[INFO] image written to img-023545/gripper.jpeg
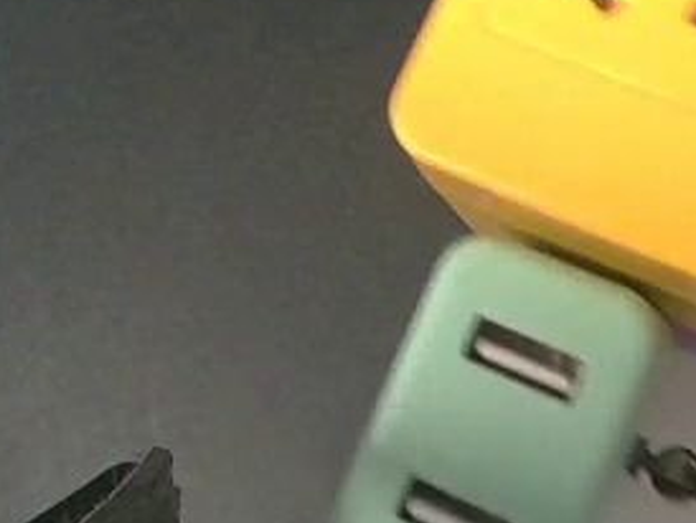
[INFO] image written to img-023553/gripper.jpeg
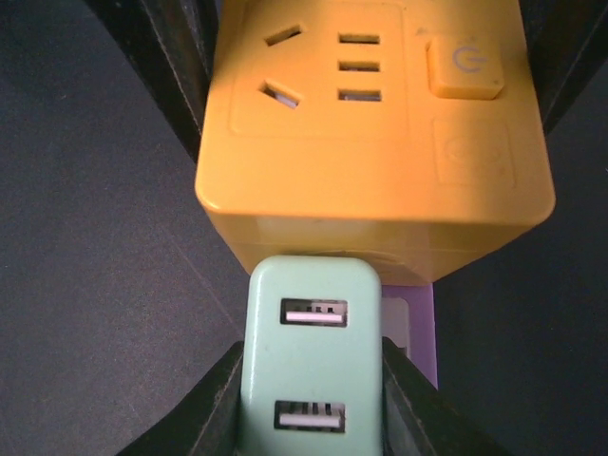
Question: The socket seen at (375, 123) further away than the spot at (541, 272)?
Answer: no

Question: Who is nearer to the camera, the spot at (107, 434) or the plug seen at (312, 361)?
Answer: The closer one is the plug seen at (312, 361).

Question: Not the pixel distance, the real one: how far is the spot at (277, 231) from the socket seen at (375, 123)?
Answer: ~25 mm

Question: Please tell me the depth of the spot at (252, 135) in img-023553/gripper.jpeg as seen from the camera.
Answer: It's 62 mm away.

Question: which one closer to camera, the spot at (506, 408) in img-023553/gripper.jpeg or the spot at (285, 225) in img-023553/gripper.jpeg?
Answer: The spot at (285, 225) in img-023553/gripper.jpeg, it seems.

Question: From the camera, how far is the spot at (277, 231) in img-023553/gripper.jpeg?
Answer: It's about 65 mm away.

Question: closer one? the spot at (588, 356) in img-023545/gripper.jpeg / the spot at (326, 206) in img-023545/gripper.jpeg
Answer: It looks like the spot at (588, 356) in img-023545/gripper.jpeg is nearer.

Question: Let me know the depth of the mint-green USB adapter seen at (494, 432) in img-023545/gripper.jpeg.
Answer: Somewhere near 105 mm.

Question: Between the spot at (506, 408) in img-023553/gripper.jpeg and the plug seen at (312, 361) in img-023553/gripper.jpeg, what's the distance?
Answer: About 101 mm, straight-line.

